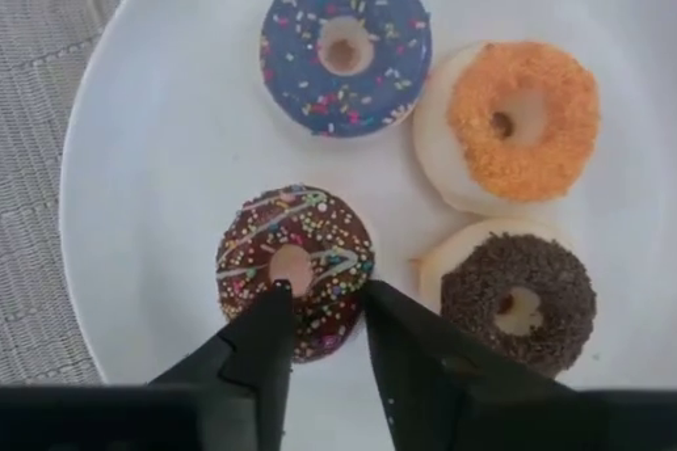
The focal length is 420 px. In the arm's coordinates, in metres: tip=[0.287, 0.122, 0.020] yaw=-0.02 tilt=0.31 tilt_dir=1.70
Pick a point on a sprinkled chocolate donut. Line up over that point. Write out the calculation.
Sprinkled chocolate donut: at (294, 268)
Spot straight below the gripper: (333, 308)
Offset right in the picture: about -0.010 m
Offset up in the picture: about 0.011 m
Picture right, in the arm's axes = (cos(yaw), sin(yaw)) = (cos(-0.02), sin(-0.02)) = (1.000, -0.020)
Picture up, in the arm's axes = (-sin(yaw), cos(yaw)) = (0.020, 1.000)
Move = offset right * picture right + offset up * picture up = -0.010 * (1.000, -0.020) + 0.011 * (0.020, 1.000) = (-0.010, 0.011) m
New position = tip + move = (0.287, 0.122) + (-0.010, 0.011) = (0.277, 0.133) m
Distance to move = sqrt((-0.010)^2 + 0.011^2) = 0.015 m
Already lined up (within 0.02 m)? 0.015 < 0.02, so yes
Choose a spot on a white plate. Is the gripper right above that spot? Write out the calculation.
White plate: at (138, 197)
Spot straight below the gripper: (333, 308)
Offset right in the picture: about -0.059 m
Offset up in the picture: about 0.029 m
Picture right, in the arm's axes = (cos(yaw), sin(yaw)) = (cos(-0.02), sin(-0.02)) = (1.000, -0.020)
Picture up, in the arm's axes = (-sin(yaw), cos(yaw)) = (0.020, 1.000)
Move = offset right * picture right + offset up * picture up = -0.059 * (1.000, -0.020) + 0.029 * (0.020, 1.000) = (-0.058, 0.030) m
New position = tip + move = (0.287, 0.122) + (-0.058, 0.030) = (0.229, 0.152) m
Distance to move = sqrt((-0.058)^2 + 0.030^2) = 0.065 m
Lined up (within 0.02 m)? 0.065 >= 0.02, so no
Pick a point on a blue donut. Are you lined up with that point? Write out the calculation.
Blue donut: at (345, 54)
Spot straight below the gripper: (333, 308)
Offset right in the picture: about 0.003 m
Offset up in the picture: about 0.067 m
Picture right, in the arm's axes = (cos(yaw), sin(yaw)) = (cos(-0.02), sin(-0.02)) = (1.000, -0.020)
Picture up, in the arm's axes = (-sin(yaw), cos(yaw)) = (0.020, 1.000)
Move = offset right * picture right + offset up * picture up = 0.003 * (1.000, -0.020) + 0.067 * (0.020, 1.000) = (0.004, 0.067) m
New position = tip + move = (0.287, 0.122) + (0.004, 0.067) = (0.291, 0.189) m
Distance to move = sqrt(0.004^2 + 0.067^2) = 0.067 m
Lined up (within 0.02 m)? 0.067 >= 0.02, so no
